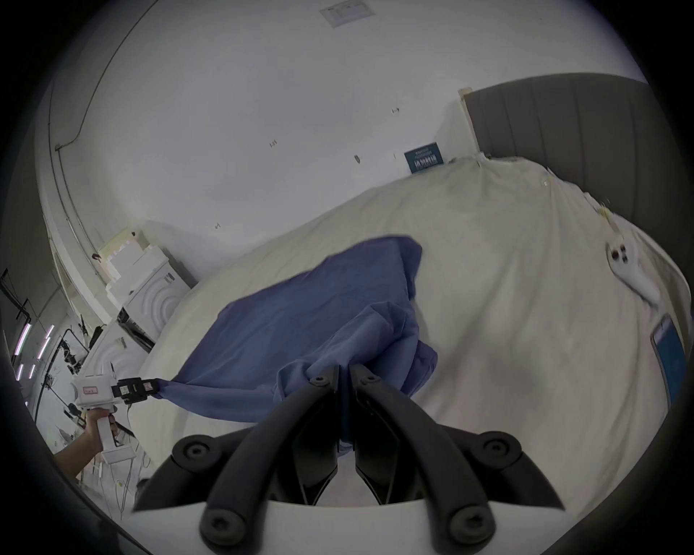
Operator: Could you estimate how far the point at <506, 246> is from the camera? A rough figure will do.
Robot: ~28 cm
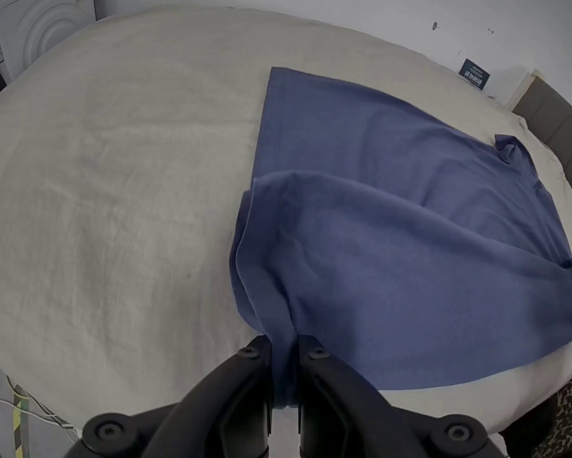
Operator: Could you estimate how far the point at <202, 70> is from the camera? A rough figure will do.
Robot: ~25 cm
